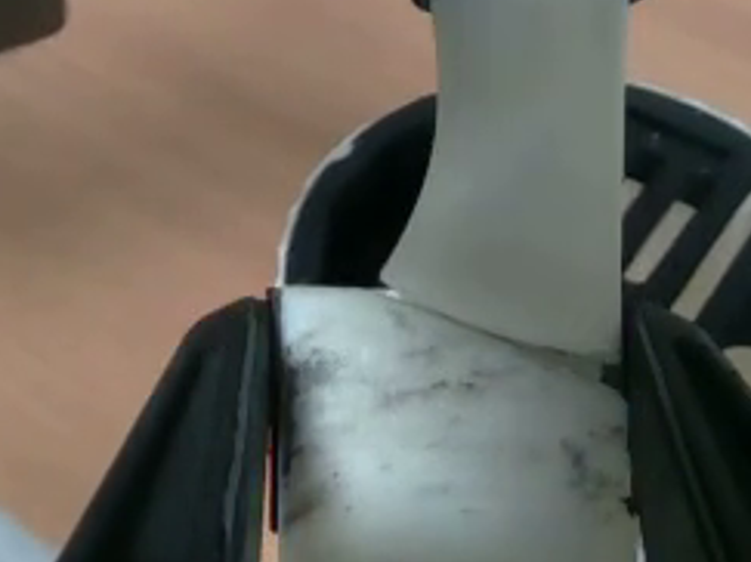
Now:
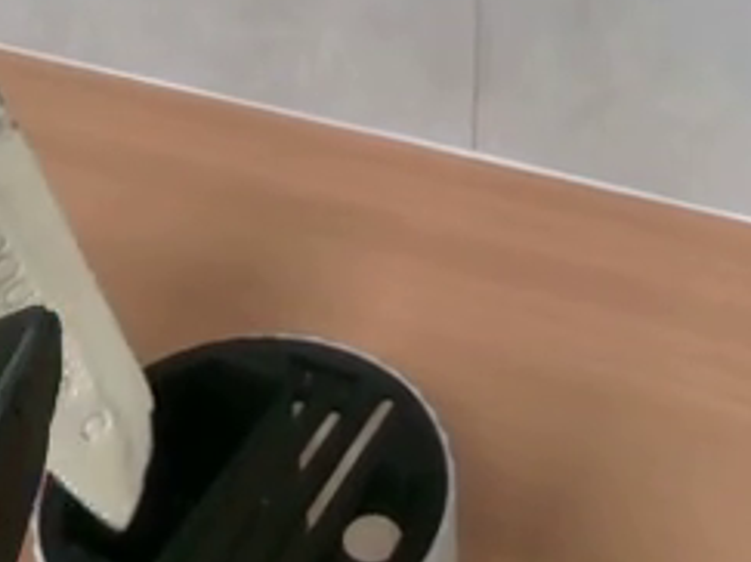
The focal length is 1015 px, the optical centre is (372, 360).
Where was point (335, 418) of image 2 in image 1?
[686, 210]
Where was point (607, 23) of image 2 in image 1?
out of view
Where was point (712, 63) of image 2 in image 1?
out of view
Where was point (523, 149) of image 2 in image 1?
out of view
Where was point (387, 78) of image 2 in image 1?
out of view
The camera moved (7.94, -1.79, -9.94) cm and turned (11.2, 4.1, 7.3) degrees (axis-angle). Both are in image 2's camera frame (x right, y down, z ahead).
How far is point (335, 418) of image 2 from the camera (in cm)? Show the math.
Match in image 1: (686, 210)
Lens distortion: small
Without the rotation = (686, 210) rotated by (-11.2, -4.1, -7.3) degrees = (596, 377)
Disparity in x = 596 - 335 = 261 px
Pixels from centre = 596 - 372 = 224 px
Depth = (focal length * move right - pixels from centre * move ahead) / disparity = (1015 * 7.94 - 224 * (-9.94)) / 261 = (8059.1 - (-2226.56)) / 261 = 10285.66 / 261 = 39.4 cm
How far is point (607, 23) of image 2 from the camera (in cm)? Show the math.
Match in image 1: out of view, so can't triangulate
Depth by eye: about 70.7 cm
